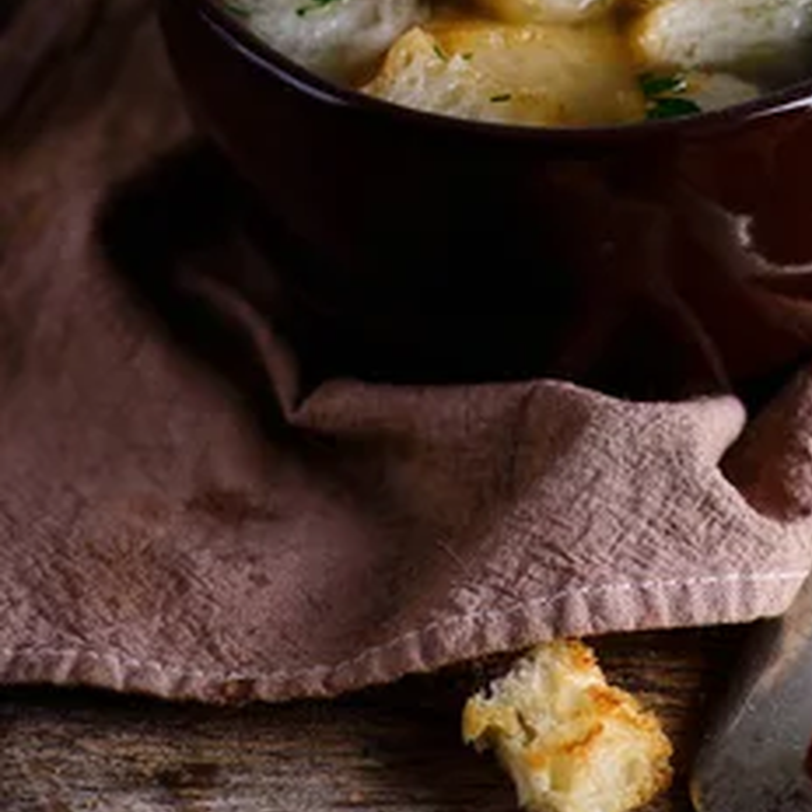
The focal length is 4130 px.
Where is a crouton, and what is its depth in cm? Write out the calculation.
Location: (512, 71)
Edge pixels: (379, 68), (635, 78)
Size in pixels = √((635 − 379)² + (78 − 68)²) = 256 px
Actual size ≈ 3.3 cm
Distance from the camera = focal length × actual size ÷ size in pixels = 4130 × 3.3 ÷ 256 = 53.2 cm
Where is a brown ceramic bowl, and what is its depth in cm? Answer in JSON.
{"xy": [593, 197], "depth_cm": 51.7}
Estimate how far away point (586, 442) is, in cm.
53.4
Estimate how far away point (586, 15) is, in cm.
54.6
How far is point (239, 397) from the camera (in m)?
0.566
